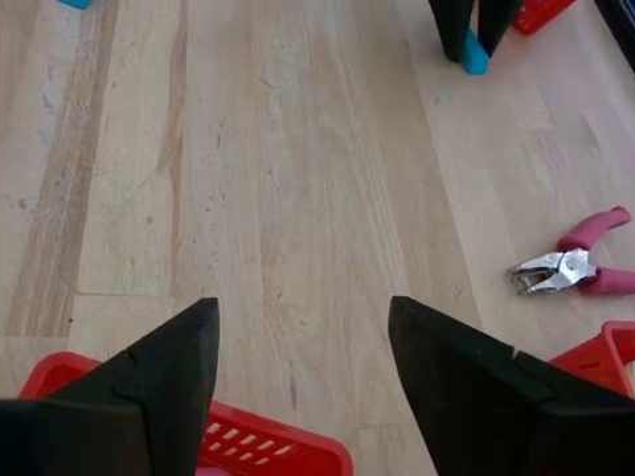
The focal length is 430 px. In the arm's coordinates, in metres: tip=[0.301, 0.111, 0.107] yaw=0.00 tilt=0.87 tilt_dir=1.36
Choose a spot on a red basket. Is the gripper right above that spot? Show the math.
Red basket: pixel (253, 444)
Spot straight below the gripper: (228, 384)
Gap right in the picture ≈ 0.004 m
Gap up in the picture ≈ -0.027 m
Picture right, in the arm's axes = (cos(yaw), sin(yaw)) = (cos(0.00), sin(0.00)) = (1.000, 0.000)
Picture up, in the arm's axes = (-sin(yaw), cos(yaw)) = (0.000, 1.000)
Move = gap right * picture right + gap up * picture up = 0.004 * (1.000, 0.000) + (-0.027) * (0.000, 1.000) = (0.004, -0.027) m
Goal = tip + move = (0.301, 0.111) + (0.004, -0.027) = (0.305, 0.084) m
Distance to move = sqrt(0.004^2 + (-0.027)^2) = 0.027 m
Lined up (within 0.02 m)? 0.027 >= 0.02, so no
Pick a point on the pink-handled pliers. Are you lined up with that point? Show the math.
Pink-handled pliers: pixel (561, 270)
Spot straight below the gripper: (228, 384)
Gap right in the picture ≈ 0.218 m
Gap up in the picture ≈ 0.080 m
Picture right, in the arm's axes = (cos(yaw), sin(yaw)) = (cos(0.00), sin(0.00)) = (1.000, 0.000)
Picture up, in the arm's axes = (-sin(yaw), cos(yaw)) = (0.000, 1.000)
Move = gap right * picture right + gap up * picture up = 0.218 * (1.000, 0.000) + 0.080 * (0.000, 1.000) = (0.218, 0.080) m
Goal = tip + move = (0.301, 0.111) + (0.218, 0.080) = (0.519, 0.191) m
Distance to move = sqrt(0.218^2 + 0.080^2) = 0.232 m
Lined up (within 0.02 m)? 0.232 >= 0.02, so no
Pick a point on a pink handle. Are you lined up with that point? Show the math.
Pink handle: pixel (606, 220)
Spot straight below the gripper: (228, 384)
Gap right in the picture ≈ 0.274 m
Gap up in the picture ≈ 0.126 m
Picture right, in the arm's axes = (cos(yaw), sin(yaw)) = (cos(0.00), sin(0.00)) = (1.000, 0.000)
Picture up, in the arm's axes = (-sin(yaw), cos(yaw)) = (0.000, 1.000)
Move = gap right * picture right + gap up * picture up = 0.274 * (1.000, 0.000) + 0.126 * (0.000, 1.000) = (0.274, 0.126) m
Goal = tip + move = (0.301, 0.111) + (0.274, 0.126) = (0.575, 0.237) m
Distance to move = sqrt(0.274^2 + 0.126^2) = 0.302 m
Lined up (within 0.02 m)? 0.302 >= 0.02, so no
